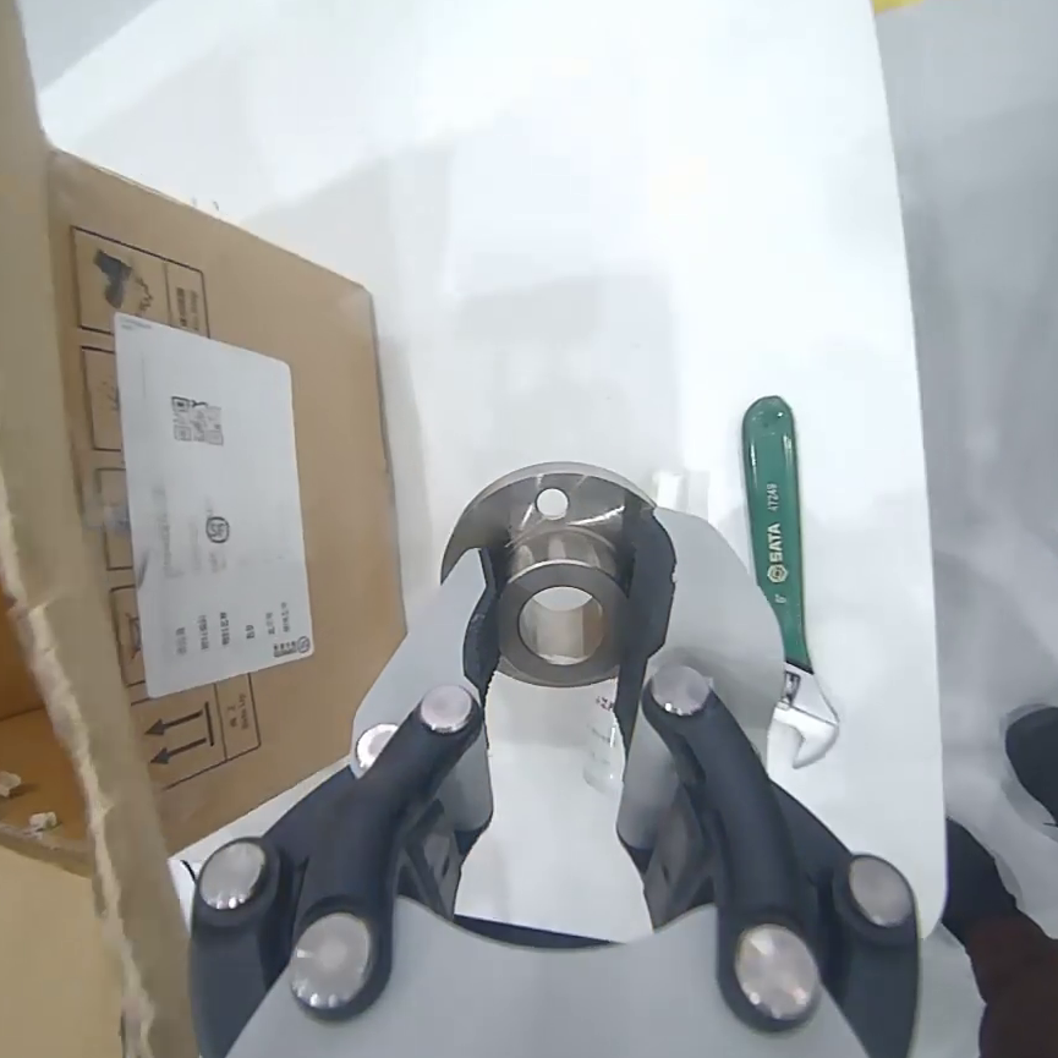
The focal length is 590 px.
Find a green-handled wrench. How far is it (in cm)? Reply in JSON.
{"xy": [805, 708], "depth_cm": 24.4}
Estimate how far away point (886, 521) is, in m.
0.23
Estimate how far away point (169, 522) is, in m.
0.19
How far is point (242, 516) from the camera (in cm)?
22.1
